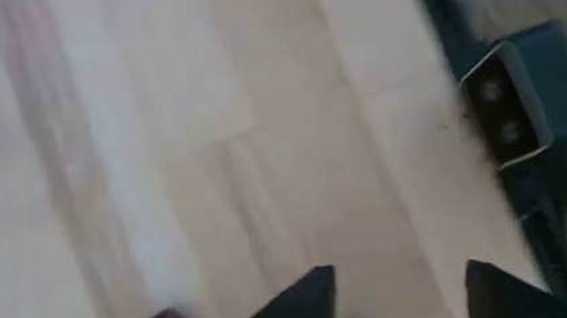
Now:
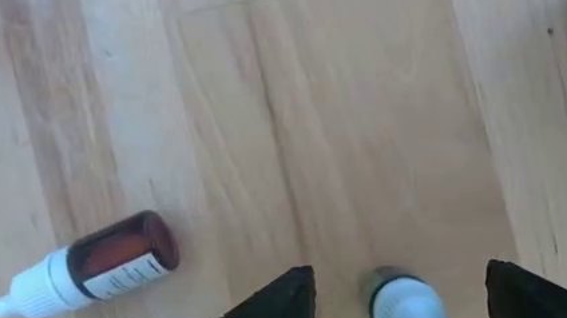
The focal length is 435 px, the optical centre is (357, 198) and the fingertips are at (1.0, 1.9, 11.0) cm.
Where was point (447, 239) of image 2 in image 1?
[385, 294]
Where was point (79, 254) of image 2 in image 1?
out of view
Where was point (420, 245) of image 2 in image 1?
[367, 300]
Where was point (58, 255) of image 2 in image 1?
out of view
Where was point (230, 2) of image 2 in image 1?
[207, 146]
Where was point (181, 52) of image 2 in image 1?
[176, 188]
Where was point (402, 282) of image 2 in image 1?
out of view
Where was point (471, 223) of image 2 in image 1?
[402, 280]
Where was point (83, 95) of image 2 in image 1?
[111, 230]
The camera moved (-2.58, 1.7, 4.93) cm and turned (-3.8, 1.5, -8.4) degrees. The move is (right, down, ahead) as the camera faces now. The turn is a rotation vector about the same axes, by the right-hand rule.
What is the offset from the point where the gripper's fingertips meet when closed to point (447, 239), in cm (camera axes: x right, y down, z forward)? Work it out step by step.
Same point in image 1: (385, 294)
Lens distortion: small
With the camera's turn undone = (385, 294) rotated by (3.8, -1.5, 8.4) degrees = (361, 266)
Shift in x = 361 - 447 = -86 px
Pixels from centre = 361 - 357 = 4 px
Depth = (focal length * move right - pixels from centre * move ahead) / shift = (435 * (-2.58) - 4 * 4.93) / (-86) = (-1122.3 - 19.72) / (-86) = -1142.02 / (-86) = 13.3 cm
Right of the camera = (x - centre x) * depth / focal length = (447 - 357) * 13.3 / 435 = 2.8 cm
Down from the camera = (y - centre y) * depth / focal length = (239 - 198) * 13.3 / 435 = 1.3 cm
Offset = (right, down, depth) - fingertips = (2.8, 1.3, 13.3) - (1.0, 1.9, 11.0) = (1.8, -0.6, 2.3) cm
If I closed now, would that point be between the fingertips? no
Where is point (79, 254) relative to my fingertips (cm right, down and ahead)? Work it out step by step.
Same point in image 1: out of view, so can't triangulate
Depth: about 11.4 cm
Right of the camera = (x - centre x) * depth / focal length = (79 - 357) * 11.4 / 435 = -7.3 cm
Down from the camera = (y - centre y) * depth / focal length = (254 - 198) * 11.4 / 435 = 1.5 cm
Offset = (right, down, depth) - fingertips = (-7.3, 1.5, 11.4) - (1.0, 1.9, 11.0) = (-8.3, -0.4, 0.4) cm
If I closed now, would that point be between the fingertips? no
